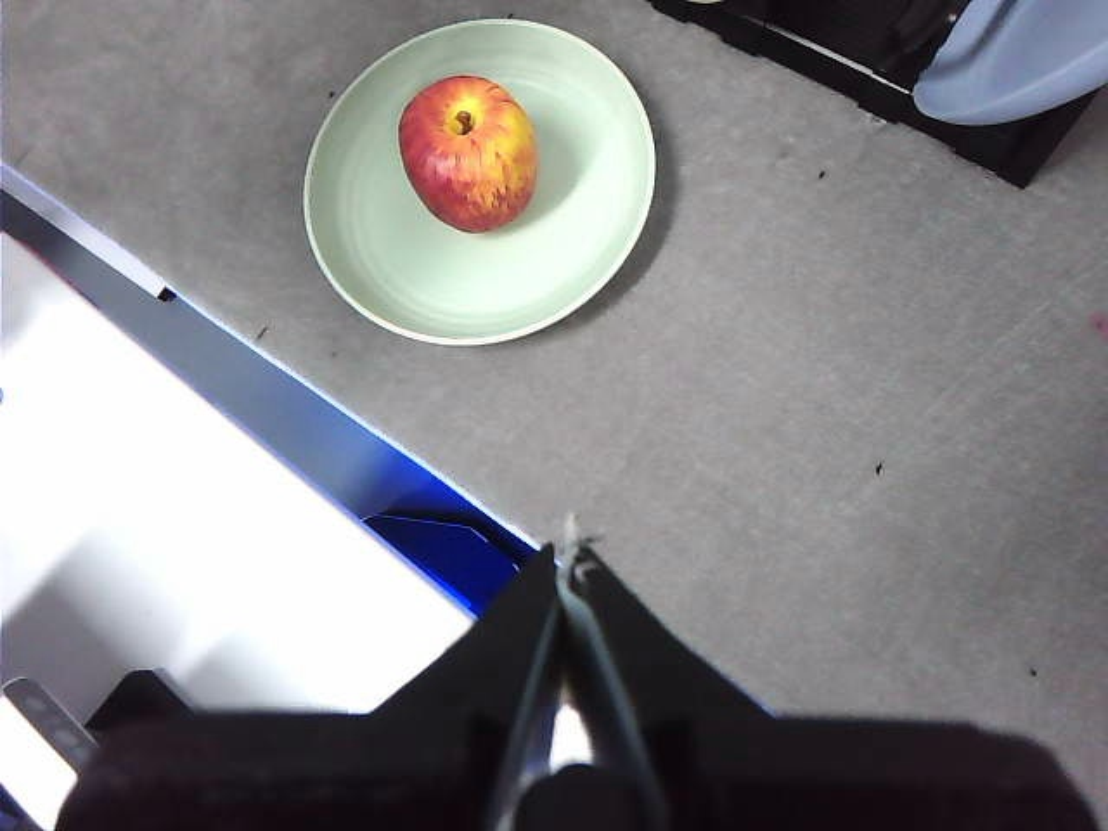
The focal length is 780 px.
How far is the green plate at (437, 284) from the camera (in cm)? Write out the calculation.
Real size ≈ 19.8 cm
Edge pixels: (305, 181), (653, 181)
Size in pixels = 653 - 305 = 348 px
Depth = focal length · real size / size in pixels = 780 · 19.8 / 348 = 44.4 cm
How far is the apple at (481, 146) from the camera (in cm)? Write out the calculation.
Real size ≈ 6.9 cm
Edge pixels: (410, 183), (531, 122)
Size in pixels = √((531 - 410)² + (183 - 122)²) = 136 px
Depth = focal length · real size / size in pixels = 780 · 6.9 / 136 = 39.6 cm
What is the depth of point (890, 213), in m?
0.422
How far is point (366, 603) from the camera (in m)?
0.403
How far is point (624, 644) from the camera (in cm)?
9.4
